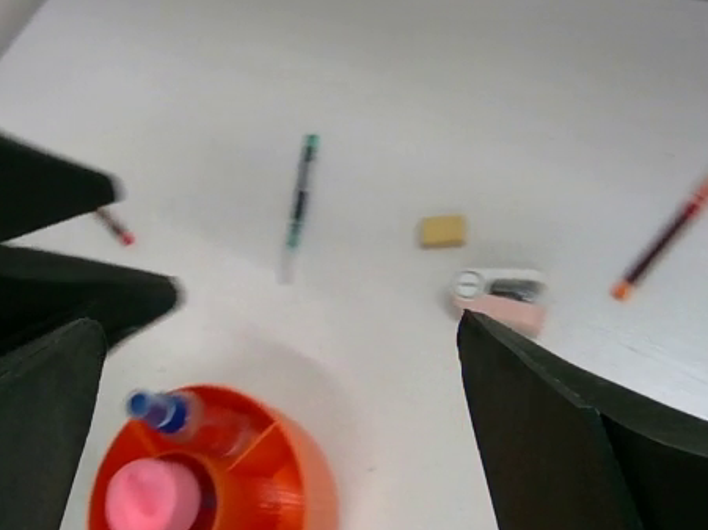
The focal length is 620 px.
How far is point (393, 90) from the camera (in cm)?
56.4
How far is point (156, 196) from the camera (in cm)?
60.4
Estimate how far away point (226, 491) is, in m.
0.354
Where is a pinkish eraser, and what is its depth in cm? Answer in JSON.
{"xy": [153, 494], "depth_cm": 32.3}
